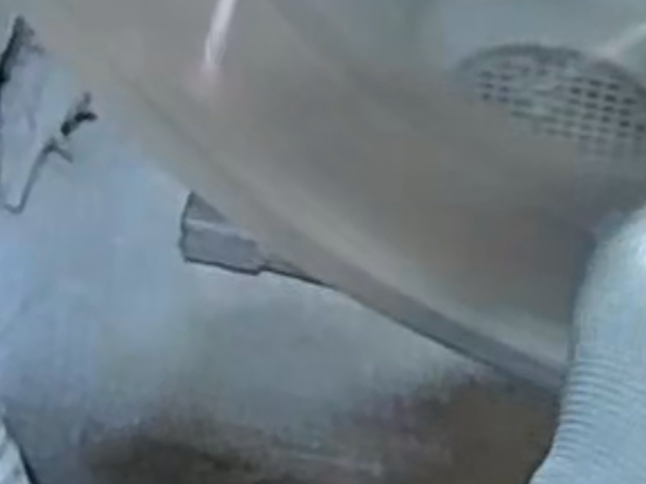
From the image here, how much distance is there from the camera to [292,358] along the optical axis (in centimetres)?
97.4

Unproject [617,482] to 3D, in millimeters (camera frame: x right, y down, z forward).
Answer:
(77, 63, 327)

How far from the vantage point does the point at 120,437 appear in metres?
0.939

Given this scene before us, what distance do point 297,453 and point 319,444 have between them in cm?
1.9

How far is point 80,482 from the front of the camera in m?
0.912

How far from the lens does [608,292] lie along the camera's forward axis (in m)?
0.348

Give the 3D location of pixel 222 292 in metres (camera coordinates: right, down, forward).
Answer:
(-0.081, 0.041, 0.996)

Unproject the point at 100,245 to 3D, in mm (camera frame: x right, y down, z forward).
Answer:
(-183, 3, 1021)

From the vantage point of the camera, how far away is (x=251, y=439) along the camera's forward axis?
945 millimetres

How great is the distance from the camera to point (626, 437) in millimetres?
330

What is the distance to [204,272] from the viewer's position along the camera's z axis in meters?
0.998

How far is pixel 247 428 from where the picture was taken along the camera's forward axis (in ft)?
3.116

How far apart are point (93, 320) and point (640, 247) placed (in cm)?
70.6

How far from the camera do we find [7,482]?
0.904 metres
